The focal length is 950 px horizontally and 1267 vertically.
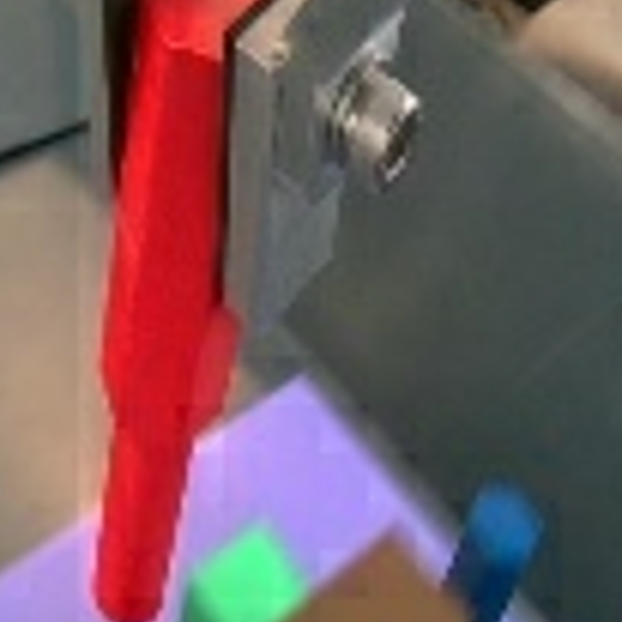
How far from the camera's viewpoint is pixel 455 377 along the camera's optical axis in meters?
0.463

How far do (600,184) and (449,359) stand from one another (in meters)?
0.092

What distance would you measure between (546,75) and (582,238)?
2.20 inches

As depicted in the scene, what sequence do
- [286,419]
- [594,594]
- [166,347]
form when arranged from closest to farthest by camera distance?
[166,347]
[286,419]
[594,594]

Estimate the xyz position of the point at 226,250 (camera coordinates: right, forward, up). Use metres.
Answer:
(-0.014, 0.149, 0.007)

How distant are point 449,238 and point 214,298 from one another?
12.31 inches

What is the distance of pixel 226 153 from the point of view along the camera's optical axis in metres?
0.138

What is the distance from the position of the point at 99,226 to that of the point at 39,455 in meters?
0.139

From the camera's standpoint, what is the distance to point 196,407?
0.171m

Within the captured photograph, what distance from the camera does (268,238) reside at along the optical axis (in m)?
0.138

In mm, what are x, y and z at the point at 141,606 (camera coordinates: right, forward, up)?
(-35, 190, -46)

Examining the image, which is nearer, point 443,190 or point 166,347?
point 166,347

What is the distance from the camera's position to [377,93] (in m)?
0.121

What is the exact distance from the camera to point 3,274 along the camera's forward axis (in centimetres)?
49.1

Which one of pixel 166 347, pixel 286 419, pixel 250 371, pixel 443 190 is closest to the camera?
pixel 166 347

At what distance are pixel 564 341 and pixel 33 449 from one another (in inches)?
9.46

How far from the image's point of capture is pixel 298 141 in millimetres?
125

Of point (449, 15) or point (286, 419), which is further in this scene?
point (449, 15)

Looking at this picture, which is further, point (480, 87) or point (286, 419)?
point (480, 87)

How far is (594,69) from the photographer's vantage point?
4.329 ft

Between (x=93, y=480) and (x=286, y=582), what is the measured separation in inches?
6.76

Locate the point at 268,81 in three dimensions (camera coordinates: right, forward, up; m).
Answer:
(-0.006, 0.120, 0.021)

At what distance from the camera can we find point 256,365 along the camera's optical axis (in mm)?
501
